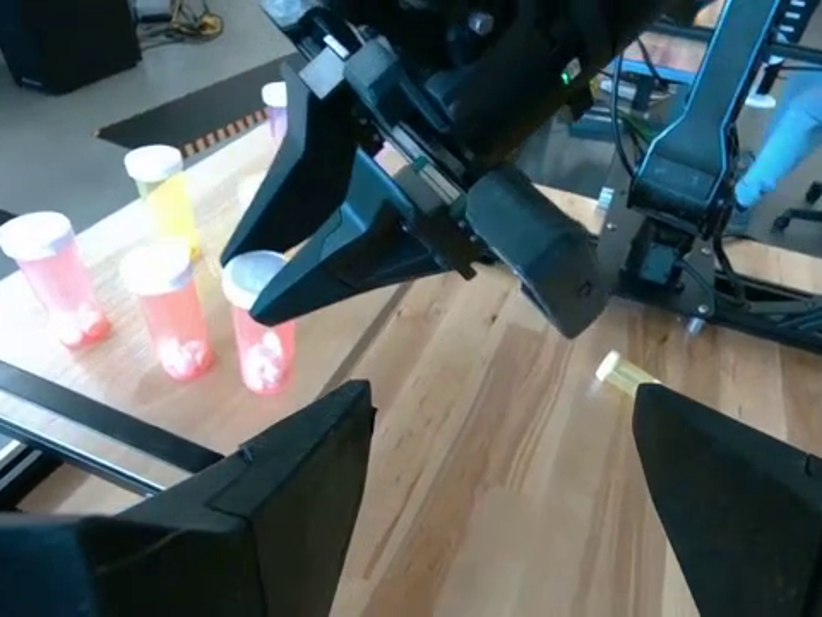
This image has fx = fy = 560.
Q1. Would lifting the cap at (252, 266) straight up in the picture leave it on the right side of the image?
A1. no

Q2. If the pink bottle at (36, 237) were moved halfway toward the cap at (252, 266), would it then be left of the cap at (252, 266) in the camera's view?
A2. yes

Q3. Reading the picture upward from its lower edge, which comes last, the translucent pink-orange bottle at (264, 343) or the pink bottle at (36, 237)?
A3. the pink bottle

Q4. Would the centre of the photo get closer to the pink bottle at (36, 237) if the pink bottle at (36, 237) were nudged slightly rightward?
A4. yes

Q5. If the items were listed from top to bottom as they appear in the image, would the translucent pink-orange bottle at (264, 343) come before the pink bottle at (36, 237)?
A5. no

